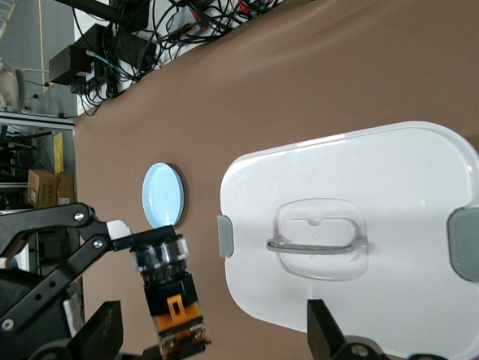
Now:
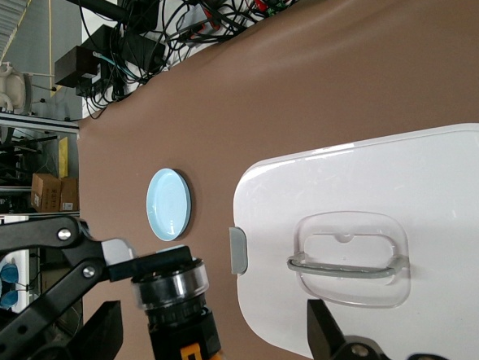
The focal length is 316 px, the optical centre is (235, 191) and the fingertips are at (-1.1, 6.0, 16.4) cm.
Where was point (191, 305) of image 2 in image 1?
[175, 268]
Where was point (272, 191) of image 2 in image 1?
[254, 182]
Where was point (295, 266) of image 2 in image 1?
[273, 247]
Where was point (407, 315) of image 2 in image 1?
[365, 285]
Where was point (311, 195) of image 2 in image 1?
[287, 185]
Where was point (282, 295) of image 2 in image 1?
[263, 274]
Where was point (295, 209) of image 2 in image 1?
[274, 198]
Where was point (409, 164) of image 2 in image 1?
[367, 156]
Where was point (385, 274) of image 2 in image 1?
[346, 251]
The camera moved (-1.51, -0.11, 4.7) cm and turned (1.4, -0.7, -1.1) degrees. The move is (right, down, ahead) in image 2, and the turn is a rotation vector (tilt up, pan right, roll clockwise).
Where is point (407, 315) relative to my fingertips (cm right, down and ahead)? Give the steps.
Match in image 1: (365, 285)
Lens distortion: small
Without the rotation = (365, 285) rotated by (-1.4, 0.7, 1.1) degrees = (369, 297)
Shift in x = 369 − 407 = -38 px
Pixels from centre = 369 − 235 = 134 px
Depth = (focal length × move right − pixels from centre × move ahead) / shift = (316 × (-1.51) − 134 × 4.7) / (-38) = (-477.16 − 629.8) / (-38) = -1106.96 / (-38) = 29.1 cm
Right of the camera ≈ 16.1 cm
Down from the camera ≈ 11.7 cm
From the fingertips = (right, down, depth) − fingertips = (16.1, 11.7, 29.1) − (-1.1, 6.0, 16.4) = (17.2, 5.7, 12.7) cm
Between the fingers? no
